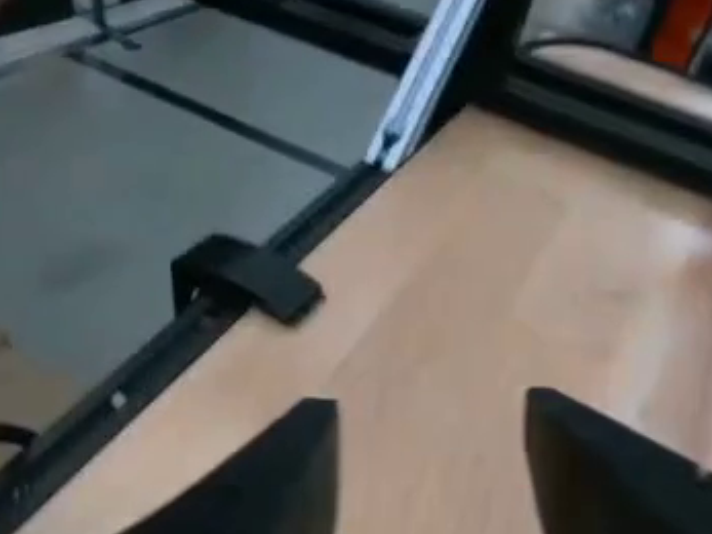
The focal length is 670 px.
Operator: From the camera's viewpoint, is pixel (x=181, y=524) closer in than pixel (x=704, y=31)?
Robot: Yes.
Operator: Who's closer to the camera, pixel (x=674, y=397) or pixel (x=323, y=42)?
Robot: Pixel (x=674, y=397).
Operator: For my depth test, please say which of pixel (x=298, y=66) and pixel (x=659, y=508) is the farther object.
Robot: Pixel (x=298, y=66).
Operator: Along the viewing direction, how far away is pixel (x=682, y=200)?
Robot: 39.0 centimetres.
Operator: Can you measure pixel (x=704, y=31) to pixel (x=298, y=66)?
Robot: 130.9 centimetres.
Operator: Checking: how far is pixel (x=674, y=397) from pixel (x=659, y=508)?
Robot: 22.8 centimetres.
